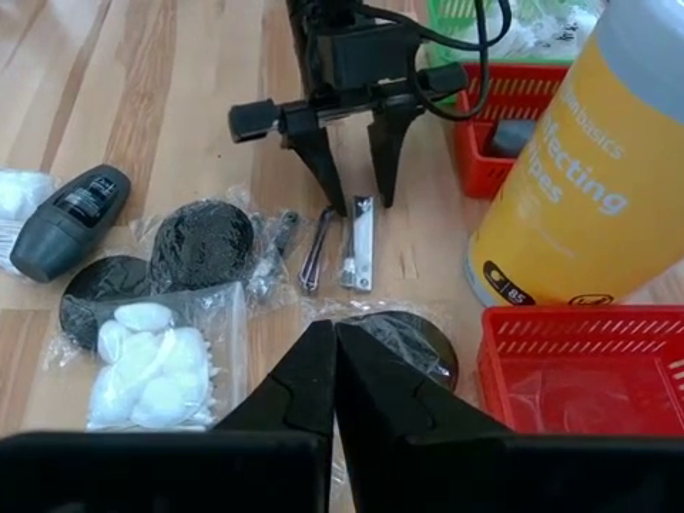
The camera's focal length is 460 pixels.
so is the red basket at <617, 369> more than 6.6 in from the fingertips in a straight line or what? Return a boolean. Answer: true
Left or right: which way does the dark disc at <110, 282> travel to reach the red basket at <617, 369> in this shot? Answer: right
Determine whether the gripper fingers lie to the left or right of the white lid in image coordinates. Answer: left
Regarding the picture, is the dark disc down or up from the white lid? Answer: down
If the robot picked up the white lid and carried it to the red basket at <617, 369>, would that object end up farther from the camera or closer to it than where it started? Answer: farther
